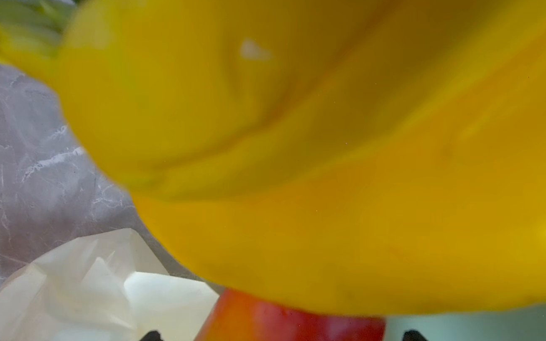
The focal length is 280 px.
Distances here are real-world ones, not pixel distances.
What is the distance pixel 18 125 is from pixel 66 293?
145mm

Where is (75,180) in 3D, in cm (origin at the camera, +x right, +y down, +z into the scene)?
(-16.6, 0.9, 24.6)

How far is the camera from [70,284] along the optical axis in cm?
21.1

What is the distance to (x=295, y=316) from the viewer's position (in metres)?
0.072

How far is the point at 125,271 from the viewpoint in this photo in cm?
19.2

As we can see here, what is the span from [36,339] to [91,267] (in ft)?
0.164

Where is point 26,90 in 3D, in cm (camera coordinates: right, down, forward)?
(-19.2, -5.7, 23.4)

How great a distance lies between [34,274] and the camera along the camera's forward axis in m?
0.228

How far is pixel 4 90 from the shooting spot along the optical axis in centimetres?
24.6

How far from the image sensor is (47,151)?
0.250 metres

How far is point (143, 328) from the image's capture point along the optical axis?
19.4 cm

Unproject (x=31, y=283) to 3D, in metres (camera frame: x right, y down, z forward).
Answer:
(-0.186, 0.083, 0.224)

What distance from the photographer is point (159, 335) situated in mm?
91

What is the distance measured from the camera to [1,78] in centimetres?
24.3
